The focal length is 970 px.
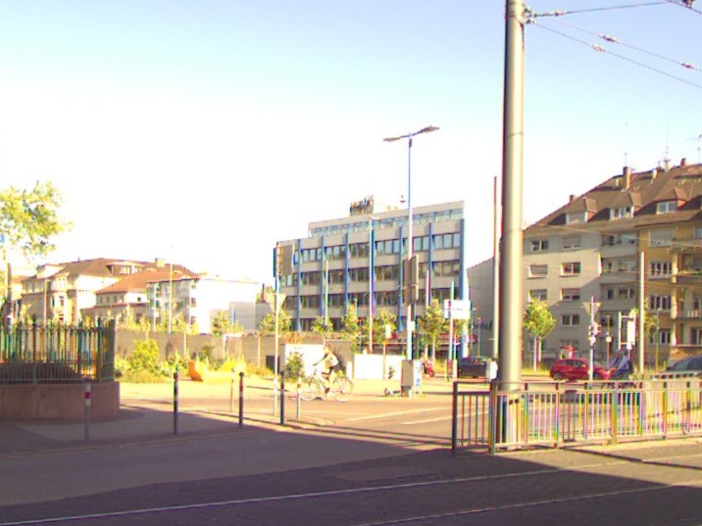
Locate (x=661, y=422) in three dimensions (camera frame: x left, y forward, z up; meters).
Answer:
(-5.51, 18.09, -2.81)

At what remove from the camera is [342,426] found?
55.1 ft

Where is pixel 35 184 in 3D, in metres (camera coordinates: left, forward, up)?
(19.71, 58.92, 4.74)

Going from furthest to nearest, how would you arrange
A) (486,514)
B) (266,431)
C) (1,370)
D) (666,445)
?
(1,370) > (266,431) > (666,445) > (486,514)

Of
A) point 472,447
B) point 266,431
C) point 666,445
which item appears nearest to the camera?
point 472,447

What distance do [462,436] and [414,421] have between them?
3654 millimetres

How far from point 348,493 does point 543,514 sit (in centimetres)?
187

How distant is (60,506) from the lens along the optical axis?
304 inches

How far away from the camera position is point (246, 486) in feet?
30.1

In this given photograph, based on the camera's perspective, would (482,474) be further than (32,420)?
No

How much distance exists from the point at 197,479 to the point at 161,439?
5255mm

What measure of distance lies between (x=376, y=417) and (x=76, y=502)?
37.6ft

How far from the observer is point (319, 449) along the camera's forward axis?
13218 mm

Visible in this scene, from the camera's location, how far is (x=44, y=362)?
1781 centimetres

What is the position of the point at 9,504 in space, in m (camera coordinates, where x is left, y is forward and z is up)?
(2.85, 7.65, -1.93)

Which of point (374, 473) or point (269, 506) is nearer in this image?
point (269, 506)

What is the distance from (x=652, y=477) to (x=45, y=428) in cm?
896

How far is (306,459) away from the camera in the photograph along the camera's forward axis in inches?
430

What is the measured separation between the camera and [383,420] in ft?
59.9

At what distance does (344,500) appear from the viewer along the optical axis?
8.49m

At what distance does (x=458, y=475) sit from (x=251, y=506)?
10.3ft

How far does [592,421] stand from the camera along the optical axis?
18191 mm

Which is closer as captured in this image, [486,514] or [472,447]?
[486,514]
